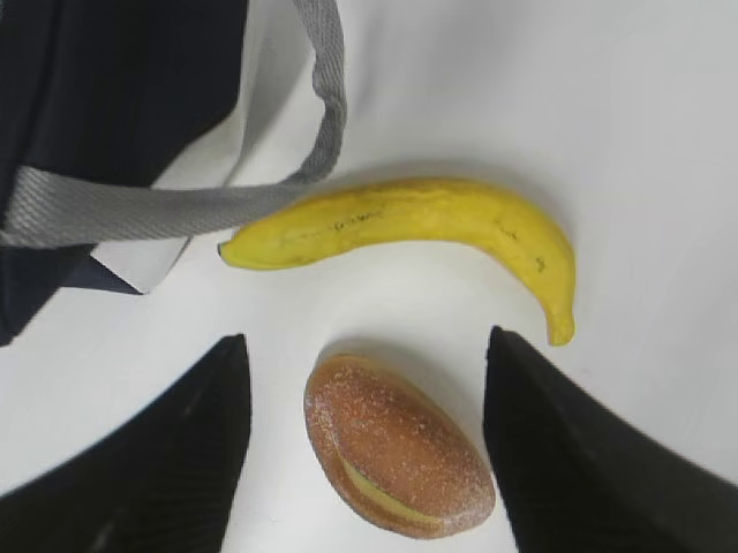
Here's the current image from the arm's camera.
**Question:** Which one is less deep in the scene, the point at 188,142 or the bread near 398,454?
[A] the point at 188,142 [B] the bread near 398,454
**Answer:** A

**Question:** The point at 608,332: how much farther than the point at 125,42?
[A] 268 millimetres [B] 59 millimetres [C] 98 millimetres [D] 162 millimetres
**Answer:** D

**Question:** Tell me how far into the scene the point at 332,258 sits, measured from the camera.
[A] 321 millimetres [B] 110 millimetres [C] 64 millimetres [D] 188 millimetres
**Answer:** A

